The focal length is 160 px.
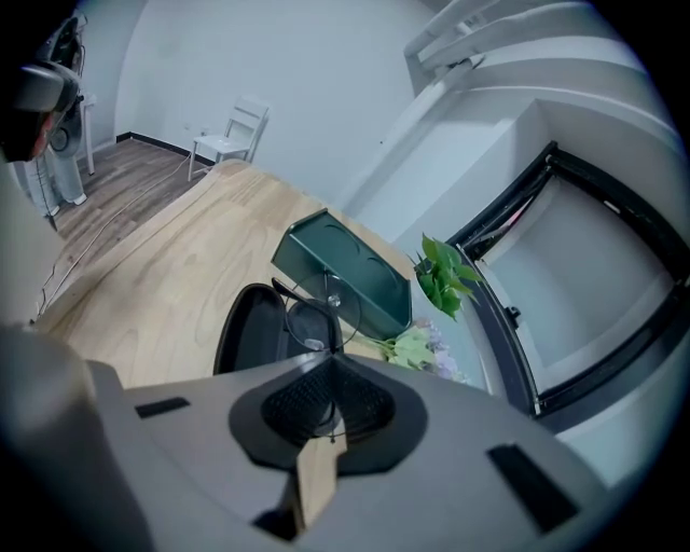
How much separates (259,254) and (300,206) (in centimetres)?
24.1

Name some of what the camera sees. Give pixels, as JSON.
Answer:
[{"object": "thin wire-framed glasses", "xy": [328, 309]}]

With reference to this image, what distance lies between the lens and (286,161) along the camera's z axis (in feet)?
4.545

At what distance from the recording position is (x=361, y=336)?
0.267m

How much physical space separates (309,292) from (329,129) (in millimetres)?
1612

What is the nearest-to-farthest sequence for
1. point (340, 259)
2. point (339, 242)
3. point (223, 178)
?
point (340, 259), point (339, 242), point (223, 178)

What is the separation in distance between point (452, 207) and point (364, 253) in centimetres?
68.9

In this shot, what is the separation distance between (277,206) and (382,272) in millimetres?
297

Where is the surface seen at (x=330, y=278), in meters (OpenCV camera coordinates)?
(-0.012, 0.006, 0.236)

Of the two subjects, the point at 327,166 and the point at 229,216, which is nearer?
the point at 229,216

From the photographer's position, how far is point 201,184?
0.268 meters

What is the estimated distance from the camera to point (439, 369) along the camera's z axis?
0.218 m

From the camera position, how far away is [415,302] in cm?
30.6

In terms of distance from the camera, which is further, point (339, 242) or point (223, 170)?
point (223, 170)

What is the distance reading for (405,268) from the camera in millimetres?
605

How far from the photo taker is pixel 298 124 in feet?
3.758

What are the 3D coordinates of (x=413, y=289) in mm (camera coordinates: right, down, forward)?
(154, 31, 319)

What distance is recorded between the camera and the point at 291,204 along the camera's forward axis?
0.421 m
